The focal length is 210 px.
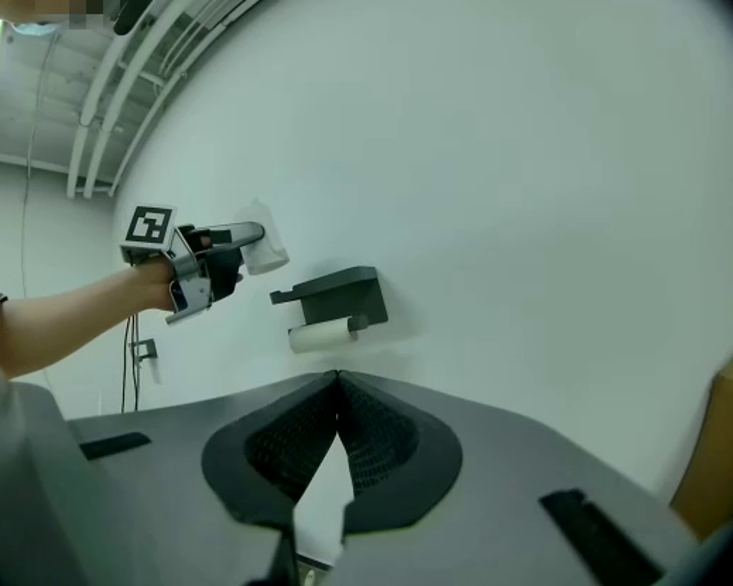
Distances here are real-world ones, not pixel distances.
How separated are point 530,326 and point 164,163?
1455mm

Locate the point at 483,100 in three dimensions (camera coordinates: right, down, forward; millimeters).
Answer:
(220, -330, 271)

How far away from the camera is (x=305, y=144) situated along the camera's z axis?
0.389 meters

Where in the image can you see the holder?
(338, 290)

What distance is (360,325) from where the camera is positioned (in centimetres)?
30.0

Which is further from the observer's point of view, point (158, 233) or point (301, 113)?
point (301, 113)

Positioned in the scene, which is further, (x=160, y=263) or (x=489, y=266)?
(x=489, y=266)

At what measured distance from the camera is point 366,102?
33.8 centimetres

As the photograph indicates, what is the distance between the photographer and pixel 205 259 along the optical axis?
0.242 m

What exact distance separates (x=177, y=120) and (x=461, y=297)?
1.442m

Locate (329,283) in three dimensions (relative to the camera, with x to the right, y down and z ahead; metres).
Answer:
(-0.052, -0.014, 0.298)

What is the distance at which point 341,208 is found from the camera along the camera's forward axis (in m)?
0.376

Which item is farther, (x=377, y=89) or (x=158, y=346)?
(x=158, y=346)

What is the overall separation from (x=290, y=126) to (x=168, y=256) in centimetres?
42.3

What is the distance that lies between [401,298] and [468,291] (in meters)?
0.105

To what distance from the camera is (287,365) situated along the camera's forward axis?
444 millimetres

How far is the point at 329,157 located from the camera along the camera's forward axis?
1.227ft

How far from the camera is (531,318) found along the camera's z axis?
289mm
